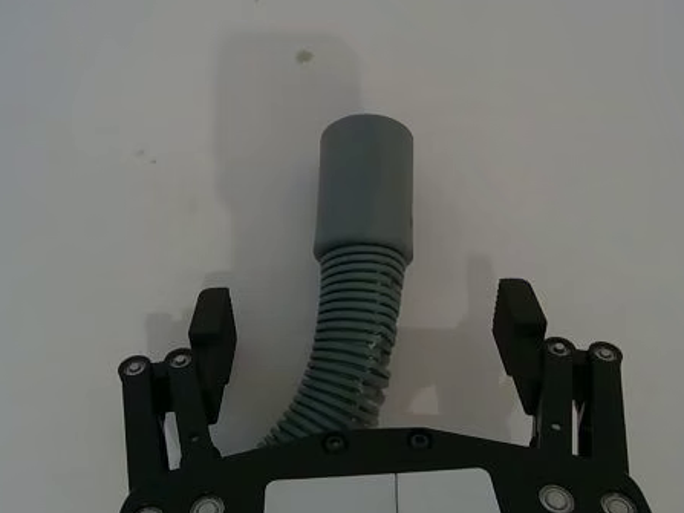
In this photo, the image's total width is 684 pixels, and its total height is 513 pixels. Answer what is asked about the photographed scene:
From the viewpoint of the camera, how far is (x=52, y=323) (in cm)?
18.3

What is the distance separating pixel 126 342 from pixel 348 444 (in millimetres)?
94

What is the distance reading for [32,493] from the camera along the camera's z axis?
0.557ft

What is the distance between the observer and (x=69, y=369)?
0.180 meters

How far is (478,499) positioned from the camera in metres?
0.108

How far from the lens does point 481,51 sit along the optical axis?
0.228m

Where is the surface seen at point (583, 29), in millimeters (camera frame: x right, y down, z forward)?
(96, -90, 235)

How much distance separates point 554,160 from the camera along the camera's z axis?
0.215 meters

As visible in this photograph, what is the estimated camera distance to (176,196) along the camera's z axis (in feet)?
0.655

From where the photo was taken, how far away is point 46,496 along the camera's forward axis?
0.557 ft

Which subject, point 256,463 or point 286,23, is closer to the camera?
point 256,463

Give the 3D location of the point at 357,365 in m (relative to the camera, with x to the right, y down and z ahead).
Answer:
(0.004, 0.028, 0.157)

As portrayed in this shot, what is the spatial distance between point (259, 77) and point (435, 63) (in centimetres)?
6.6

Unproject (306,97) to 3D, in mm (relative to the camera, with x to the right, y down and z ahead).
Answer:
(-13, -57, 216)

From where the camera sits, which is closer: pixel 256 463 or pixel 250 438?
pixel 256 463

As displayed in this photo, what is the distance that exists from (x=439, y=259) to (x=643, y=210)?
7.6cm

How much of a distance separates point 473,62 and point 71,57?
14.7 centimetres

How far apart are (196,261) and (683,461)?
0.165 metres

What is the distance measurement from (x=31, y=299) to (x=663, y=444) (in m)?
0.201

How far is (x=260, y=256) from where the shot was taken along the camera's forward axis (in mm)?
197

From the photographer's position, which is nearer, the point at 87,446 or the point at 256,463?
the point at 256,463
